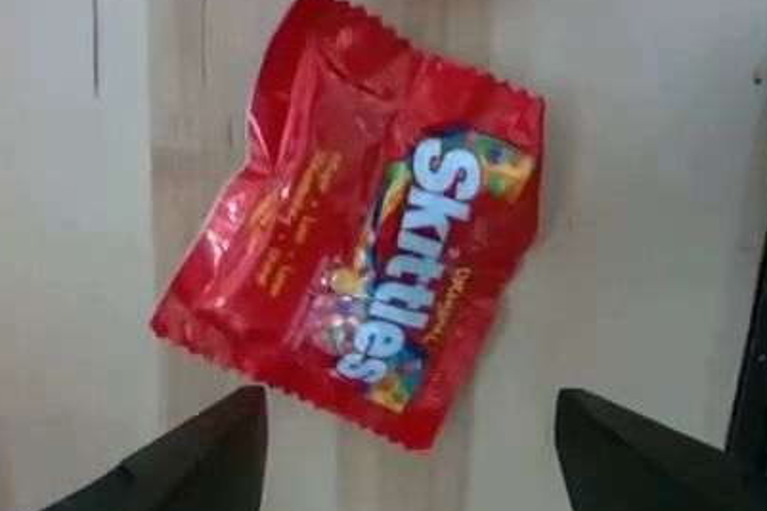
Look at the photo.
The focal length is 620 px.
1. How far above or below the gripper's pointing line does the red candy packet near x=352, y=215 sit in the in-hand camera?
Up: 3.0 cm.
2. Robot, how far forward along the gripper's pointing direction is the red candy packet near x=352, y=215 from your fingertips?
~2.9 cm.
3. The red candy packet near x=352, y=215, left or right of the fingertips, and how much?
Left: 1.1 cm.
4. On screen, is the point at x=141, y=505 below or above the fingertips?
Below.
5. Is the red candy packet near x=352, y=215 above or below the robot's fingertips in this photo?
Above.
